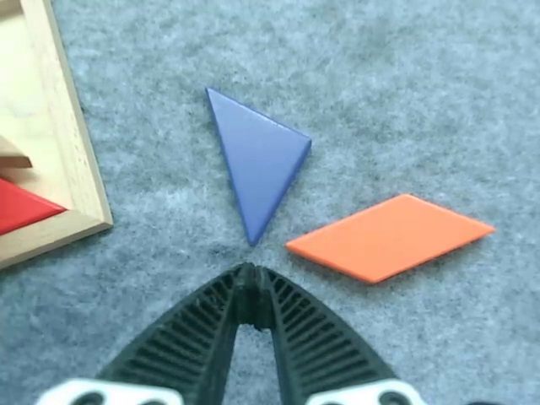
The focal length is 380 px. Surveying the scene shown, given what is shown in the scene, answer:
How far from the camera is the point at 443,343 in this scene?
135mm

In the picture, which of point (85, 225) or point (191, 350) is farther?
point (85, 225)

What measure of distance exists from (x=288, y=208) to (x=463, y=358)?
0.081 m

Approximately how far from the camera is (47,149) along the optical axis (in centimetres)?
15.2

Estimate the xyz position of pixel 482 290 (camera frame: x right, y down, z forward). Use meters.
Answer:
(0.073, 0.032, 0.139)

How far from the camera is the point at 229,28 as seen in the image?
0.164 metres

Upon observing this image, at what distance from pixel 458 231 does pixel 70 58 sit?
17.3 cm

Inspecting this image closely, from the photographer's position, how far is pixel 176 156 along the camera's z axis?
0.500 ft

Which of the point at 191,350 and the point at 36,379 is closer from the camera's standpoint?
the point at 191,350

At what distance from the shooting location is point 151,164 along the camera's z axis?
0.500 ft

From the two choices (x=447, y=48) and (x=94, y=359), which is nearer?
(x=94, y=359)

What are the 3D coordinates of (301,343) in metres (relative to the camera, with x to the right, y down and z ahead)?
(0.005, 0.034, 0.091)

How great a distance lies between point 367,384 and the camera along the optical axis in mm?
79

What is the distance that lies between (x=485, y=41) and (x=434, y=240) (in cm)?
9.0

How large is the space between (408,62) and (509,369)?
0.122m

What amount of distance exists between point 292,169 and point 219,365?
0.247ft

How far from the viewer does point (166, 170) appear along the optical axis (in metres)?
0.152

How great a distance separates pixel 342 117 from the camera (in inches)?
6.05

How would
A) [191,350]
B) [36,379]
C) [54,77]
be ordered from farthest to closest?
[54,77] > [36,379] > [191,350]

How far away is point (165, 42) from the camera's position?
164 millimetres

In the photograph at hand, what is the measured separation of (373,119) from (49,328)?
146mm

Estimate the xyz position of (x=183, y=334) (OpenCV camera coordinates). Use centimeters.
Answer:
(-2.4, 3.3, 9.4)

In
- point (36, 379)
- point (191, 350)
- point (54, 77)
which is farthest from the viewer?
point (54, 77)
